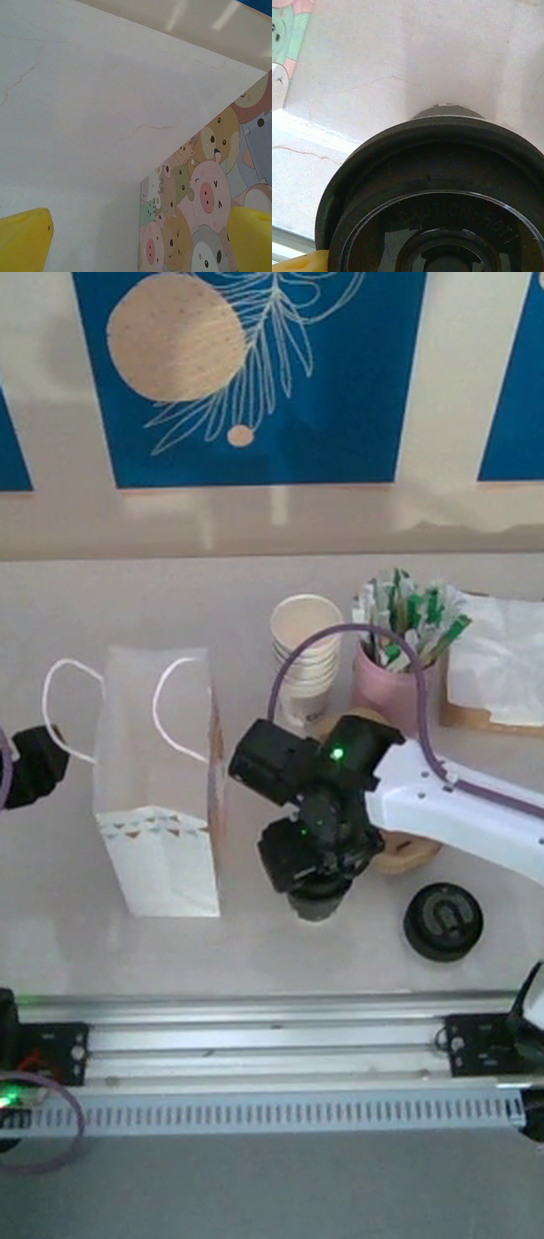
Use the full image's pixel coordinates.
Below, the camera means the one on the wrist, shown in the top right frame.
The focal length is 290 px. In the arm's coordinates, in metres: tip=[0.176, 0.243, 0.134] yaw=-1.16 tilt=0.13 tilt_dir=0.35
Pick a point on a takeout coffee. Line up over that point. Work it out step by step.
Takeout coffee: pixel (444, 208)
Where the gripper would land: (446, 266)
Error right in the image ≈ -0.001 m
Error up in the image ≈ 0.025 m
Image right, in the arm's axes = (cos(yaw), sin(yaw)) = (cos(-1.16), sin(-1.16)) = (0.399, -0.917)
Image up, in the arm's axes = (-sin(yaw), cos(yaw)) = (0.917, 0.399)
Move = error right * image right + error up * image up = -0.001 * (0.399, -0.917) + 0.025 * (0.917, 0.399) = (0.023, 0.011) m
Goal = tip + move = (0.176, 0.243) + (0.023, 0.011) = (0.199, 0.254) m
Length of the move = sqrt(0.023^2 + 0.011^2) = 0.025 m
Already lined up (within 0.02 m)? 0.025 >= 0.02, so no
